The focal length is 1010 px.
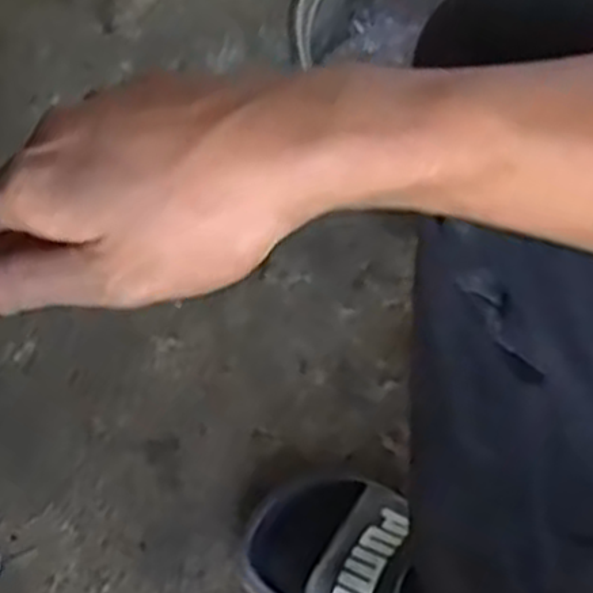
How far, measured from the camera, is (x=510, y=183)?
0.304 m

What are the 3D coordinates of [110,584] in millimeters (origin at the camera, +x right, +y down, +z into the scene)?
(-129, 197, 701)

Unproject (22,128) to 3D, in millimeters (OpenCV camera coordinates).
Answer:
(-233, -143, 838)

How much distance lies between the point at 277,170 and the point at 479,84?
0.217 ft

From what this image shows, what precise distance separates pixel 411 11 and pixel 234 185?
1.971 feet

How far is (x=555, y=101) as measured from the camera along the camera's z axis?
0.993 feet

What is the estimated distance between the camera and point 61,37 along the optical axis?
88.1cm

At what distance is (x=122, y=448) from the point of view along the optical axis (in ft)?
2.437

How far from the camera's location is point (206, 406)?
0.759m

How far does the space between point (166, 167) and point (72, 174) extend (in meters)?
0.031

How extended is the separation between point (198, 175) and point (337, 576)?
42.7cm

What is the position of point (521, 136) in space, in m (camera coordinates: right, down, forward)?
(0.065, -0.046, 0.294)

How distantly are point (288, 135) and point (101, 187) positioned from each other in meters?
0.058

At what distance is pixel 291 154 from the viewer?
0.290 m

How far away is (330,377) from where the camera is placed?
30.47 inches

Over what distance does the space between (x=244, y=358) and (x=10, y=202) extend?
0.470 metres

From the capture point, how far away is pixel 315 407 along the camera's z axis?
2.510 ft

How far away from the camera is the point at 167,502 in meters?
0.731
